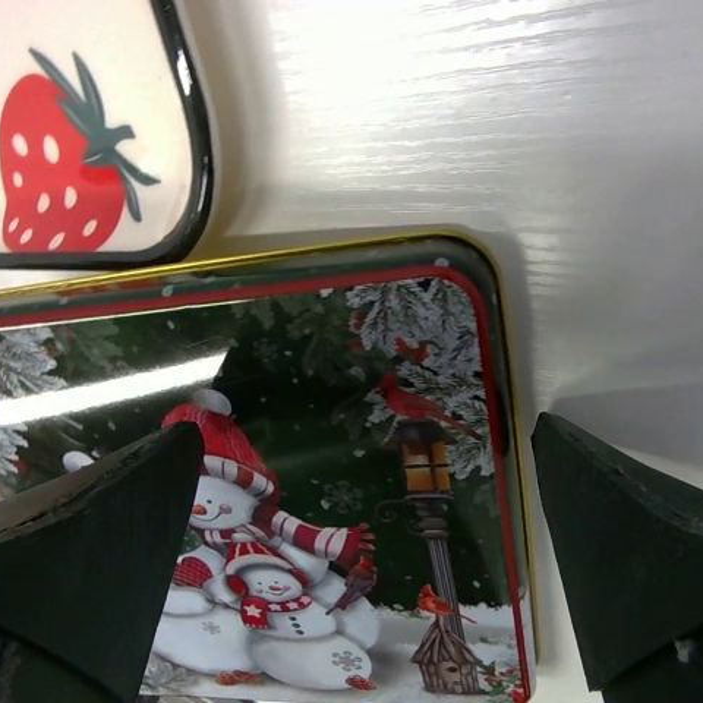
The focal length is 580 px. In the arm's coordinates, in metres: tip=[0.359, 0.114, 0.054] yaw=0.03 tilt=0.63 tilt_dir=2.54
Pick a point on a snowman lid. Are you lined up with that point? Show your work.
Snowman lid: pixel (298, 381)
Going straight down, the gripper lands at: (366, 430)
Offset right in the image ≈ -0.015 m
Offset up in the image ≈ 0.014 m
Image right, in the arm's axes = (cos(yaw), sin(yaw)) = (cos(0.03), sin(0.03)) = (1.000, 0.030)
Image up, in the arm's axes = (-sin(yaw), cos(yaw)) = (-0.030, 1.000)
Move = offset right × image right + offset up × image up = -0.015 × (1.000, 0.030) + 0.014 × (-0.030, 1.000) = (-0.015, 0.014) m
Target = tip + move = (0.359, 0.114) + (-0.015, 0.014) = (0.344, 0.128) m
Length of the move = √((-0.015)² + 0.014²) = 0.021 m
Lined up (within 0.02 m)? 0.021 ≥ 0.02, so no
